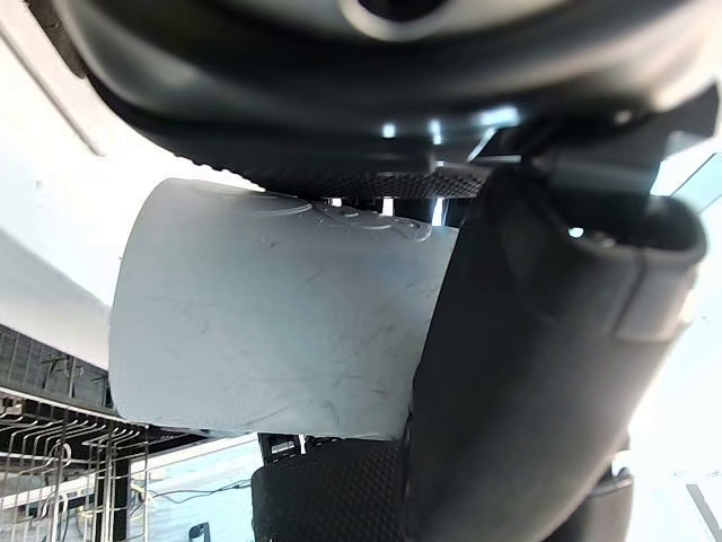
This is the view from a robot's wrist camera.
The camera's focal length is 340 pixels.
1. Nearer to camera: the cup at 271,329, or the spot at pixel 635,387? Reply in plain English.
That's the spot at pixel 635,387.
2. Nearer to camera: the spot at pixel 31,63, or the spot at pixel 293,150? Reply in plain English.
That's the spot at pixel 293,150.
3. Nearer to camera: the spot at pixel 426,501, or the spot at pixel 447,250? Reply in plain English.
That's the spot at pixel 426,501.
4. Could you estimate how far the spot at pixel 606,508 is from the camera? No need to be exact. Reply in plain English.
Its depth is about 82 millimetres.
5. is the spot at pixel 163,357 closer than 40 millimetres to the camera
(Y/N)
N
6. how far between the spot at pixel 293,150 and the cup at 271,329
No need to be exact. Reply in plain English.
Looks like 45 millimetres.
